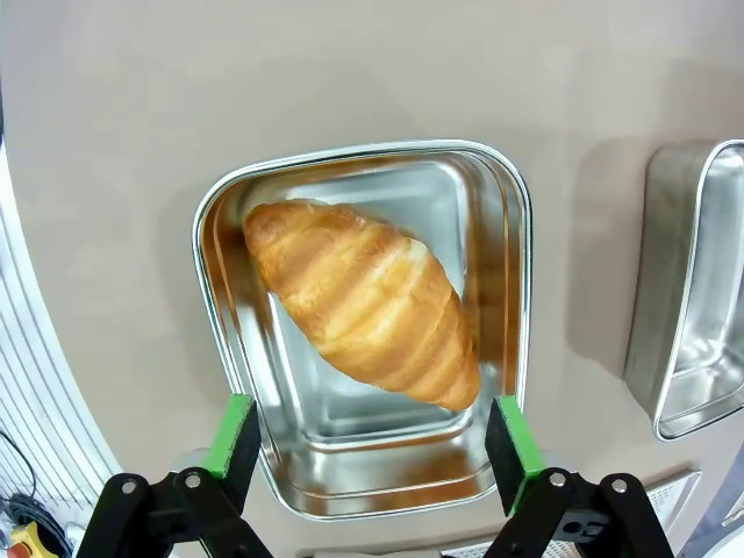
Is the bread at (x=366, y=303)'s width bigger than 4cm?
Yes.

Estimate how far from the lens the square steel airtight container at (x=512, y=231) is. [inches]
Roughly 6.4in.

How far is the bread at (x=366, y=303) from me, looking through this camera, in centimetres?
Roughly 16.9cm.

